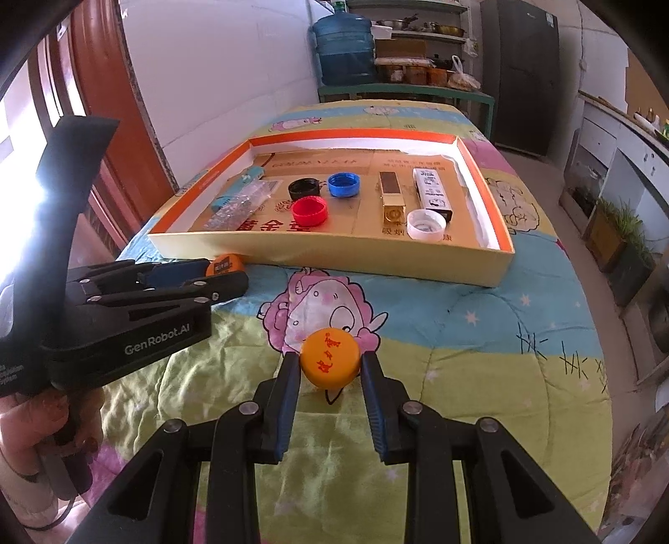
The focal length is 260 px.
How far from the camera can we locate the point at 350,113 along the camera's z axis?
481 millimetres

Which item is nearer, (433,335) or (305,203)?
(433,335)

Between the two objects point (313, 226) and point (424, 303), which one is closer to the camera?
point (424, 303)

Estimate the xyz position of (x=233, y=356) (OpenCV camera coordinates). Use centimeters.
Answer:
(-6.1, 4.0, 14.6)

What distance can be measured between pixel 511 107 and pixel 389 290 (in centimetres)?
227.1

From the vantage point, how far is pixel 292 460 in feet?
0.35

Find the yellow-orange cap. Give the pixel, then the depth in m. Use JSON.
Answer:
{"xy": [330, 357], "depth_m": 0.118}

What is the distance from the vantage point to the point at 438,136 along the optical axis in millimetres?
266

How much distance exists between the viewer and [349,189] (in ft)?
0.73

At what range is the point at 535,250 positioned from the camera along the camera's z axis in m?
0.17

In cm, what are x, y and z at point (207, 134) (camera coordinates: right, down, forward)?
(-23.2, -29.5, 37.0)

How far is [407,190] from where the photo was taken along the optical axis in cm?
23.0

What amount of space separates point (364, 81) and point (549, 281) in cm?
118.8

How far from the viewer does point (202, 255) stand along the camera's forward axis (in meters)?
0.20

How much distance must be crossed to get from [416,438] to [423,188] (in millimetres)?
209

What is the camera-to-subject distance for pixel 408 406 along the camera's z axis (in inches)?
3.04

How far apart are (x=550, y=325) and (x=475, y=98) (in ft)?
3.89

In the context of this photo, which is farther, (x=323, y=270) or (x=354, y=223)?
(x=354, y=223)
